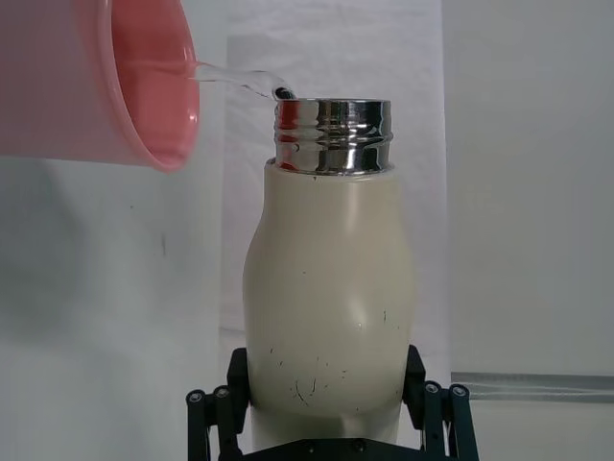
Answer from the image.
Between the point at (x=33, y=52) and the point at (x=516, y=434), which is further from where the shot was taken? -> point at (x=516, y=434)
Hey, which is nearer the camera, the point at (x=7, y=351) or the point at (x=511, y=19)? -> point at (x=7, y=351)
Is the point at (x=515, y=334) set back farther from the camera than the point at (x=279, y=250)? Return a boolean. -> true
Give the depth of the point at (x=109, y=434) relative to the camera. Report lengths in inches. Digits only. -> 9.3
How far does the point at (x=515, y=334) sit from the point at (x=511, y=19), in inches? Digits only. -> 24.8
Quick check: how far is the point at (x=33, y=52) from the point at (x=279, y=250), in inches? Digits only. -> 3.4
